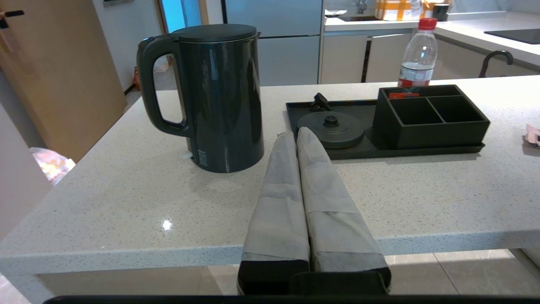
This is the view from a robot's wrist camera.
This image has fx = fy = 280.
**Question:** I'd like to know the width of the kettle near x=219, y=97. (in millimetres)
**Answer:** 181 mm

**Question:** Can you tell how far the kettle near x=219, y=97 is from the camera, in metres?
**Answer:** 0.426 m

